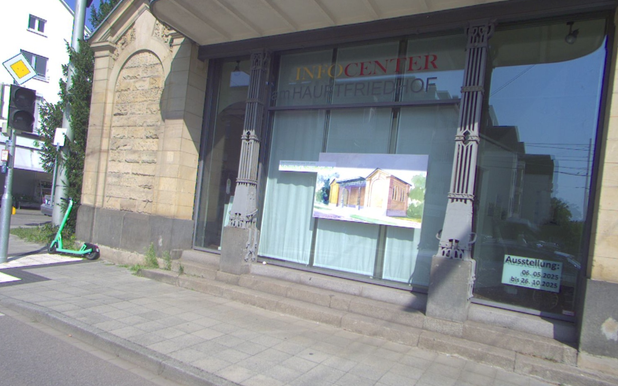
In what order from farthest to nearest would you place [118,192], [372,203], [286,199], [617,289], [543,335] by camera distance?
1. [118,192]
2. [286,199]
3. [372,203]
4. [543,335]
5. [617,289]

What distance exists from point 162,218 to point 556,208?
7.93m

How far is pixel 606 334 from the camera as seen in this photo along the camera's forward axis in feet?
13.6

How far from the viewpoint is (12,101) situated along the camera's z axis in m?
25.3

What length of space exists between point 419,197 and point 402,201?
24cm

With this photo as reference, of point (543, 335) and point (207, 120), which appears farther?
point (207, 120)

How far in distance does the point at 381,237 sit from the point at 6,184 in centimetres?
2179

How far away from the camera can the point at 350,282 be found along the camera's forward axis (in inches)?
238

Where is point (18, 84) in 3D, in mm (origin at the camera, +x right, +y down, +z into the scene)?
(-5164, -1850, 7281)

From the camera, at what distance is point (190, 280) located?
21.5 ft

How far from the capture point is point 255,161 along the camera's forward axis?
680cm

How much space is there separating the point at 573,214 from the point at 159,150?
8.37 m

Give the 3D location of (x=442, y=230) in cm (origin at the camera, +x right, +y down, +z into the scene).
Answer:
(187, 51, 576)

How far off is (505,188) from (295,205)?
151 inches

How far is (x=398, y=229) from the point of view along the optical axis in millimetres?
6089

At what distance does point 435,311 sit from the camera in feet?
16.4

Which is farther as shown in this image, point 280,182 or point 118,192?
point 118,192

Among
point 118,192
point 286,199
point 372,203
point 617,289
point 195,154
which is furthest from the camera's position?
point 118,192

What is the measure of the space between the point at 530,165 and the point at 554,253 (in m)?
1.84

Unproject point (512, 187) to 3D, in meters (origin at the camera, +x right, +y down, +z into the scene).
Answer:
(3.78, -0.08, 7.78)

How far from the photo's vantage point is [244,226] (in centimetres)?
666

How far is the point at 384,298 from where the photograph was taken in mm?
5584

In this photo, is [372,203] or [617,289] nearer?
[617,289]
